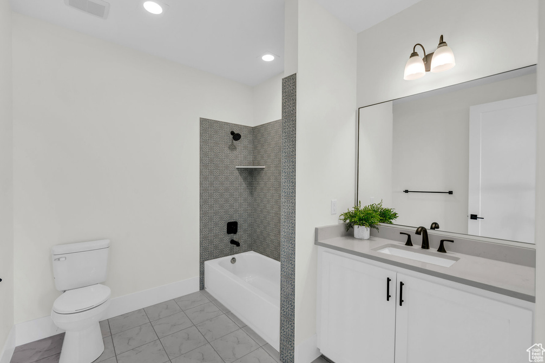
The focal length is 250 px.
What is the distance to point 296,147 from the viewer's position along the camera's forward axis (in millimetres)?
1780

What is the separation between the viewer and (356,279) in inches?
63.5

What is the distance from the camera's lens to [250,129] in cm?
350

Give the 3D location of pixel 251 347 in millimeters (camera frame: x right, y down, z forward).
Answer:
(-166, 1341, 2021)

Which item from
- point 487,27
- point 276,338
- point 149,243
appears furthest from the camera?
point 149,243

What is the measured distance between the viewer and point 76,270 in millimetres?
2106

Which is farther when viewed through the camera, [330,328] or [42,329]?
[42,329]

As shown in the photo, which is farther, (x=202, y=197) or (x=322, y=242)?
(x=202, y=197)

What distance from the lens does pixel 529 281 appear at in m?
1.15

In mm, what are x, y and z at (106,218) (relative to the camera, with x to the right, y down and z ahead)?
(-1577, 353, 2396)

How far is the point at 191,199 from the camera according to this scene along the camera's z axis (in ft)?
9.66

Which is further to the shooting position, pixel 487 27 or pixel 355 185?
pixel 355 185

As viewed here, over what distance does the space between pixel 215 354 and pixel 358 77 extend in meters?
2.59

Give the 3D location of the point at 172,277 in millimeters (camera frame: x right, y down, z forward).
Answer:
(-1115, 1082, 2814)

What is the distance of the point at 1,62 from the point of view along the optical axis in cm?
169

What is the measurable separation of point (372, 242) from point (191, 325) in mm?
1779

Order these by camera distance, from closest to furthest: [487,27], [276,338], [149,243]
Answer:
[487,27] < [276,338] < [149,243]

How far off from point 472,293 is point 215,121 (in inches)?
113

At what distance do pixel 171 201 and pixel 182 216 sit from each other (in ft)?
0.71

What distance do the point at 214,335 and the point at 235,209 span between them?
1506 millimetres

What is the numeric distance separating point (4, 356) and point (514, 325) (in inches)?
118

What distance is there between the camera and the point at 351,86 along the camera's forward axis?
7.26ft

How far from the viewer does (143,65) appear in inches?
103
